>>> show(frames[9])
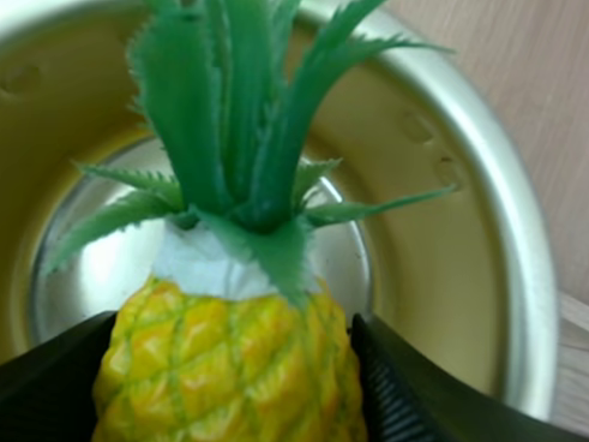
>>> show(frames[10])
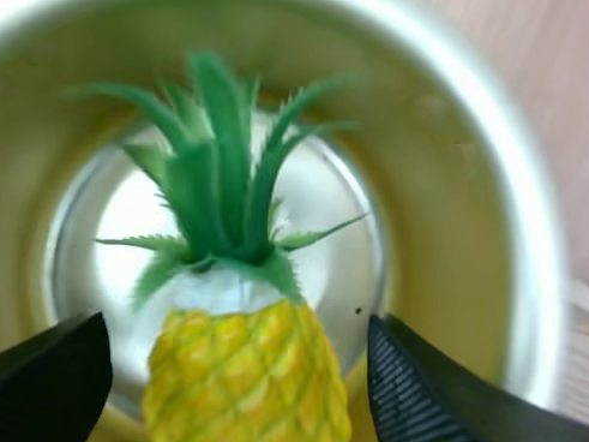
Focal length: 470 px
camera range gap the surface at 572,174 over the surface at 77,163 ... 40 mm
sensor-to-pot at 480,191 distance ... 120 mm
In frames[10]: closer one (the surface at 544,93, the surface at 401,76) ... the surface at 401,76
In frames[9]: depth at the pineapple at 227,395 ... 82 mm
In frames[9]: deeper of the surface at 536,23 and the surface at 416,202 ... the surface at 536,23
